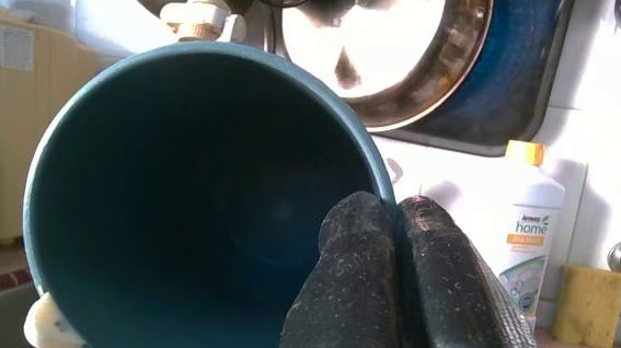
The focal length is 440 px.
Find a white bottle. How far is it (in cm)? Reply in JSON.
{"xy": [531, 197], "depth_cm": 46.1}
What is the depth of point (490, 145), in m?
0.523
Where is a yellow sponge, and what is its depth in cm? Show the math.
Location: (593, 292)
Edges: (581, 344), (595, 268)
Apparent size = √((595 - 581)² + (344 - 268)²) = 77 px
Real size ≈ 9.1 cm
Distance = focal length × real size / apparent size = 440 × 9.1 / 77 = 52.0 cm
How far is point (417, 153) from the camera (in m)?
0.579
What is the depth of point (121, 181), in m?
0.133
